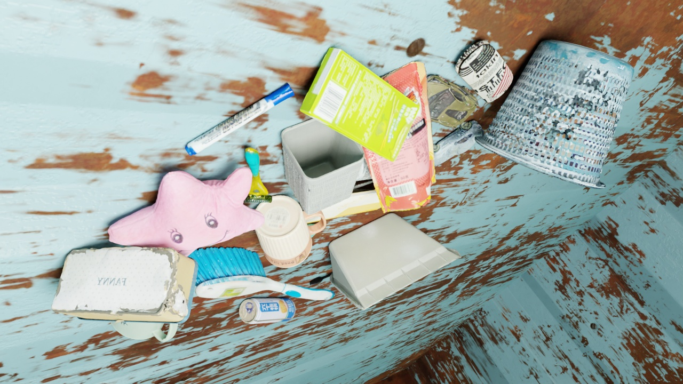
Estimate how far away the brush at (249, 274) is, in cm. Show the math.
Edge pixels: (194, 290), (334, 293)
Real size across the line of sight: about 24.8 cm
Apparent size = sqrt((334 - 194)^2 + (293 - 290)^2) = 140 px
Focal length: about 490 px
Depth = focal length * real size / apparent size = 490 * 24.8 / 140 = 86.8 cm
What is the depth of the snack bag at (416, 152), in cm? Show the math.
Edge pixels: (391, 71), (404, 210)
Real size across the line of sight: about 20.5 cm
Apparent size = sqrt((404 - 391)^2 + (210 - 71)^2) = 140 px
Depth = focal length * real size / apparent size = 490 * 20.5 / 140 = 71.8 cm
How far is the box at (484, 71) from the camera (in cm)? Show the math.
Edge pixels: (465, 50), (506, 90)
Real size across the line of sight: about 9.0 cm
Apparent size = sqrt((506 - 465)^2 + (90 - 50)^2) = 57 px
Depth = focal length * real size / apparent size = 490 * 9.0 / 57 = 77.4 cm
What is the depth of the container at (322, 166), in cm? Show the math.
Edge pixels: (313, 118), (313, 213)
Real size across the line of sight: about 13.5 cm
Apparent size = 213 - 118 = 95 px
Depth = focal length * real size / apparent size = 490 * 13.5 / 95 = 69.6 cm
